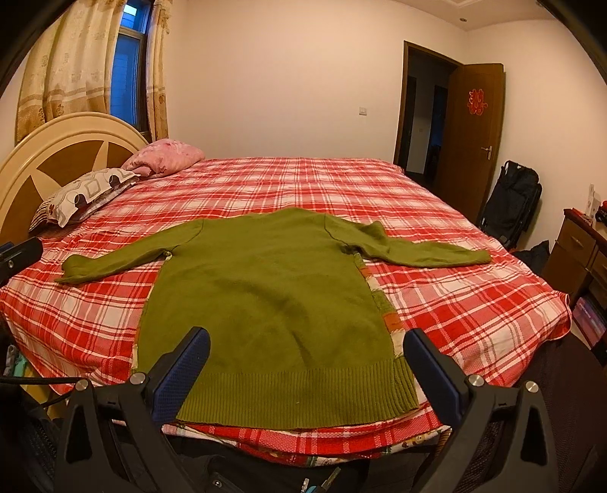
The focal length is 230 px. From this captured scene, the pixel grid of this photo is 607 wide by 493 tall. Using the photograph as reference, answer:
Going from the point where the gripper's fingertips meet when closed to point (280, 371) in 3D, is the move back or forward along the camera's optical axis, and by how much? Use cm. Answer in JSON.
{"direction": "forward", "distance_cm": 14.8}

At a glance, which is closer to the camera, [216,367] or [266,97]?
[216,367]

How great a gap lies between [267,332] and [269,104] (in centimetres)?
229.6

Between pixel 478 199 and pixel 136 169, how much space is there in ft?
9.86

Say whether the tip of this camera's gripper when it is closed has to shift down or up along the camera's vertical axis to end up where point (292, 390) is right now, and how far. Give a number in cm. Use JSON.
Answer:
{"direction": "down", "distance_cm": 12.4}

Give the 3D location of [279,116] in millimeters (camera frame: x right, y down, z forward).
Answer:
(-262, -1437, 1986)

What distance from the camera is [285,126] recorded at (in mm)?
2057

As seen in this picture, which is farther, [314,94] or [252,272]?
[314,94]

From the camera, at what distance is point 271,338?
312mm

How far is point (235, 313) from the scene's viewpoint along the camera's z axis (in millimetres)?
339

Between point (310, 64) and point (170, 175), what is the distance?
5.815ft

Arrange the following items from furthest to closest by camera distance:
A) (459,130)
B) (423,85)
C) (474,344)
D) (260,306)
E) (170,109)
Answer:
(423,85)
(459,130)
(170,109)
(260,306)
(474,344)

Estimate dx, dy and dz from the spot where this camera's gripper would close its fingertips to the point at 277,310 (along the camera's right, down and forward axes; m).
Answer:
(-0.045, 0.038, 0.217)

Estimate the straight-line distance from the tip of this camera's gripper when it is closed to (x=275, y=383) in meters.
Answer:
0.18

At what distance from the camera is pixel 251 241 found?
517 millimetres

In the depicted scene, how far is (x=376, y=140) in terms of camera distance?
2.25 m

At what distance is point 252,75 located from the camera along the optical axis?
1684 mm

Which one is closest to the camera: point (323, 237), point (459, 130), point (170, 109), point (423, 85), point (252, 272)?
point (252, 272)

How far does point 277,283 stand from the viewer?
390 mm

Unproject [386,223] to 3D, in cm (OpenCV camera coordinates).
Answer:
(23.7, -11.1, 65.2)

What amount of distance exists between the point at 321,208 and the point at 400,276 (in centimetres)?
35.8

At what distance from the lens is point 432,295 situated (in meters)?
0.37

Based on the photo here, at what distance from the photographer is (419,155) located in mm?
3684

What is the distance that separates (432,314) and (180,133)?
2.48m

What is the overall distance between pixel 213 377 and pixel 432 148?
4717mm

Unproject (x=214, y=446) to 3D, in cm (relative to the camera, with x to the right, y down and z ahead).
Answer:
(-10.8, 21.8, 19.5)

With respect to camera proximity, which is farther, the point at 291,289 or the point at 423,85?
the point at 423,85
